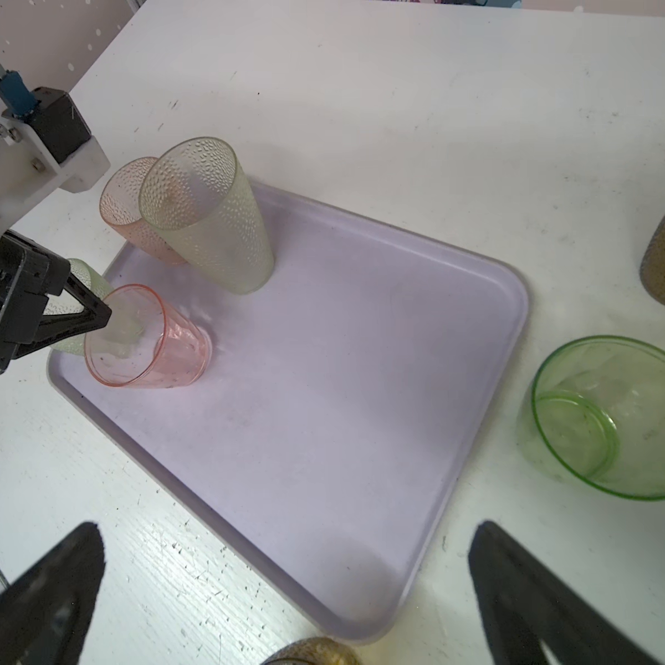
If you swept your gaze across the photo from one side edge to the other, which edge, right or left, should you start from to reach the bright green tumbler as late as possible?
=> left
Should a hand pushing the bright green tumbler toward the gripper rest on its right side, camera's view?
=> yes
